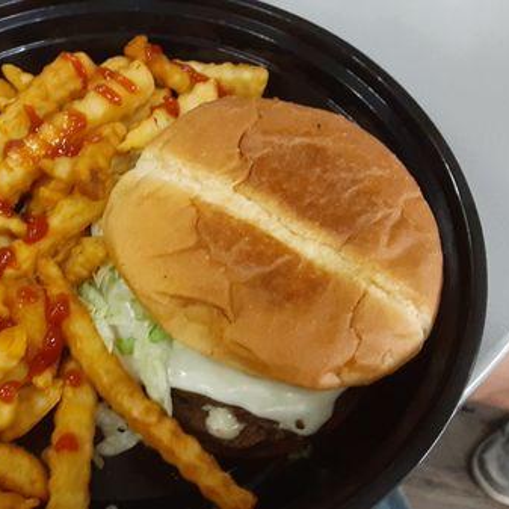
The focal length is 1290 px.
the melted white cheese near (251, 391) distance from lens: 37.9 centimetres
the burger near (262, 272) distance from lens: 36.4 centimetres
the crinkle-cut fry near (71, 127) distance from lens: 41.1 centimetres
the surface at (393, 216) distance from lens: 37.4 centimetres
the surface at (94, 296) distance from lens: 41.8 centimetres
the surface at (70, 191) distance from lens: 41.3 centimetres
